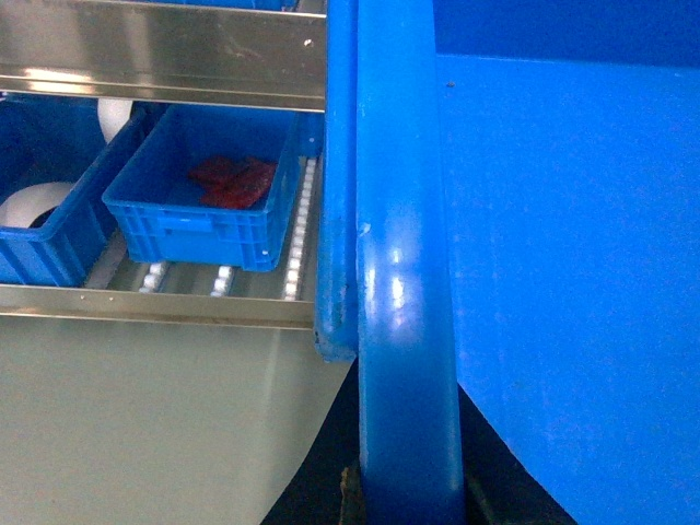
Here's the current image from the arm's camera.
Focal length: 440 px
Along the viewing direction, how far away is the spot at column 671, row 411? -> 22.9 cm.
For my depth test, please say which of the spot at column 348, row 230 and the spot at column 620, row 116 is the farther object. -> The spot at column 620, row 116.
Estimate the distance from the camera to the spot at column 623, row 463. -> 21.5 cm.
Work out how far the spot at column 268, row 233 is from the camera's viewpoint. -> 86.3 cm.
